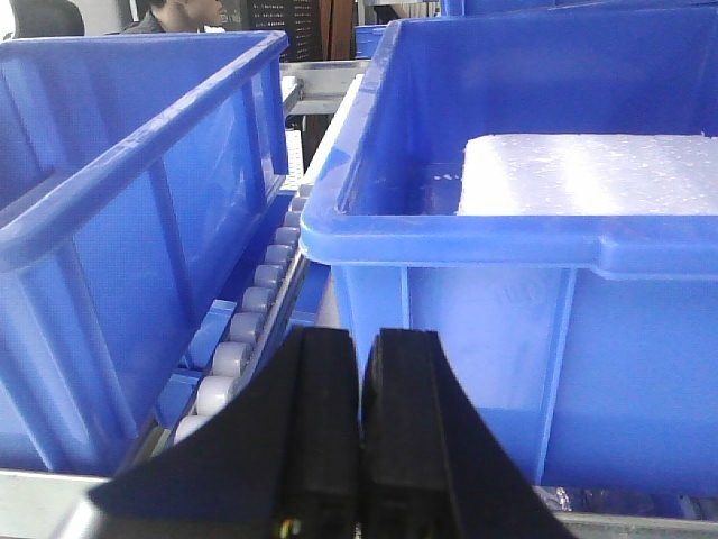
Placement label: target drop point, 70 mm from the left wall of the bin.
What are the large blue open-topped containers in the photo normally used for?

They are normally used for holding and transporting items.

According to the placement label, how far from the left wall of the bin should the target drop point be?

The label states that the target drop point should be 70 mm from the left wall of the bin.

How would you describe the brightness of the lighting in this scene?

Bright overall

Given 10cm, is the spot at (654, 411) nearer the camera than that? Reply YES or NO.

NO

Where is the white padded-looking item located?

Inside the blue bin on the right

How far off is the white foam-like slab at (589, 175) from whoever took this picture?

The distance from the camera to the white foam-like slab at (589, 175) comes out to 44.5cm.

